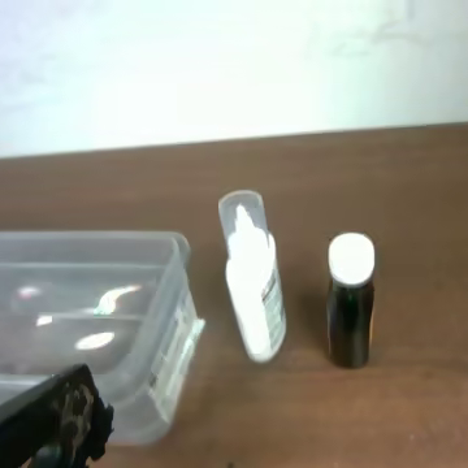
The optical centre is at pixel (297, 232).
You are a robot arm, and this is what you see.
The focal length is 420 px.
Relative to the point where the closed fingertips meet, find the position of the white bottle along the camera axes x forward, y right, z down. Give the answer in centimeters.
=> [19.2, -3.0, -0.5]
